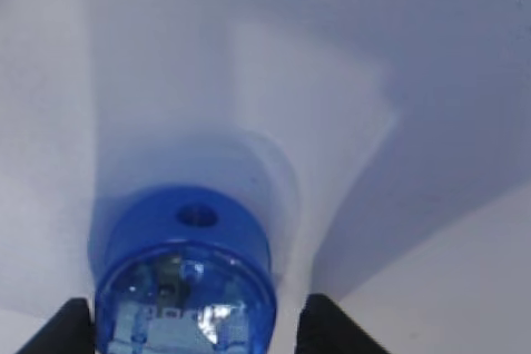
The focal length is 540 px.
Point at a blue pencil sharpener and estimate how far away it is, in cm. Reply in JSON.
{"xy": [186, 300], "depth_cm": 10.3}
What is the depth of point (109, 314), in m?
0.107
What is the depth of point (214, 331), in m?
0.108
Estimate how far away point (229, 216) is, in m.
0.106
